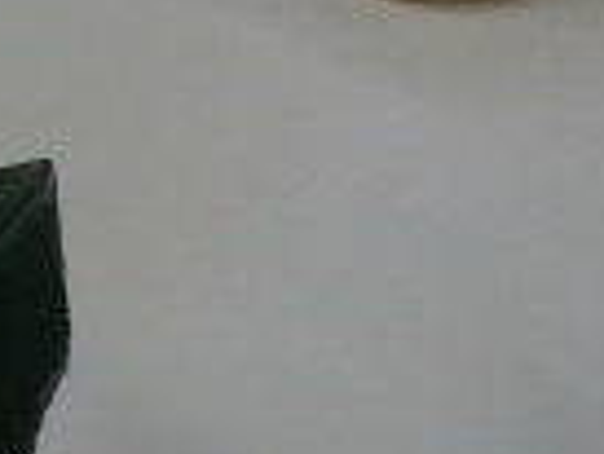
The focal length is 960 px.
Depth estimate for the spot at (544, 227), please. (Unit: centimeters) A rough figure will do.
Depth: 23 centimeters.

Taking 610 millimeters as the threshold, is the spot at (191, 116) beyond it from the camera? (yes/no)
No.

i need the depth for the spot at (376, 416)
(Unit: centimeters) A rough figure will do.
I'd estimate 19 centimeters.

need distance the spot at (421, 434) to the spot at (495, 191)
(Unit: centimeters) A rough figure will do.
It's about 8 centimeters.

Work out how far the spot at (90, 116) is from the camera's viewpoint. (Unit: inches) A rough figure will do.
About 11 inches from the camera.

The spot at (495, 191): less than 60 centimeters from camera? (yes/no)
Yes.

